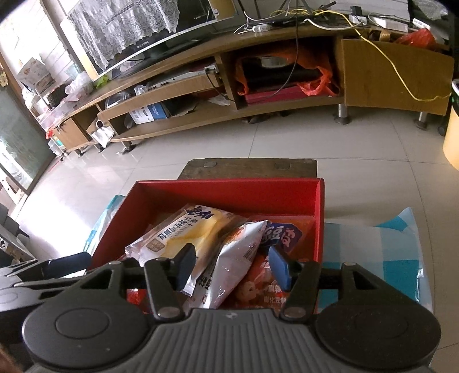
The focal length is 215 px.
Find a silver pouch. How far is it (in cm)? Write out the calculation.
Pixel: (232, 264)
Opposite edges: (216, 259), (243, 278)
Size in the image = √((243 − 216)² + (278 − 259)²) = 33 px
Real size ≈ 3.3 cm
Depth = focal length × real size ÷ size in the image = 215 × 3.3 ÷ 33 = 21.5 cm
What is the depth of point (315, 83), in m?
0.604
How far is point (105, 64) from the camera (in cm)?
82.7
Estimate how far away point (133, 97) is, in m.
0.772
